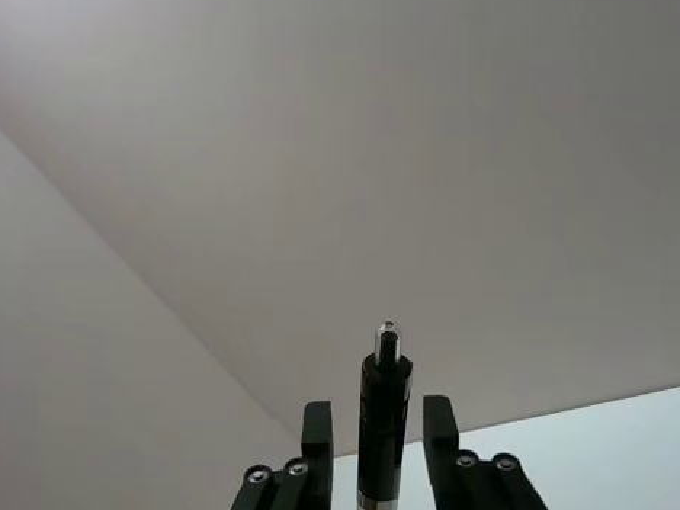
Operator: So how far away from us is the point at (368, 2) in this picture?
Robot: The camera is separated from the point at (368, 2) by 40.0 cm.
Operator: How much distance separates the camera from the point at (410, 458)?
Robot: In camera coordinates, the point at (410, 458) has a depth of 66.6 cm.
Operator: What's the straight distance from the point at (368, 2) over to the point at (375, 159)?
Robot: The vector from the point at (368, 2) to the point at (375, 159) has a length of 12.7 cm.
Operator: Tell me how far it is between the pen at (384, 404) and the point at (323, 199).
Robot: Straight-line distance, the pen at (384, 404) to the point at (323, 199): 41.3 cm.
